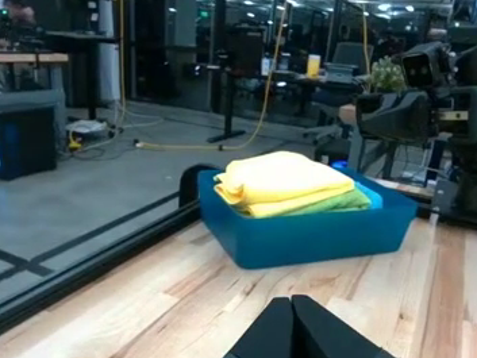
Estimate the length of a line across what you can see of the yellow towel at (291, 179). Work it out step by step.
Real span ≈ 14.8 cm
Endpoints: (219, 195), (335, 170)
Span in the image = √((335 − 219)² + (195 − 170)²) = 119 px
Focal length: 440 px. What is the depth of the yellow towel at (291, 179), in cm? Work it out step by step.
Distance = focal length × real span / span in the image = 440 × 14.8 / 119 = 54.7 cm
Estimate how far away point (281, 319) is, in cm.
8.9
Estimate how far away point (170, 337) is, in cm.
38.7
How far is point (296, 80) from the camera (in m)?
3.676
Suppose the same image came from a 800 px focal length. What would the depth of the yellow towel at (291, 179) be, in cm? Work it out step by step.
Distance = focal length × real span / span in the image = 800 × 14.8 / 119 = 99.5 cm
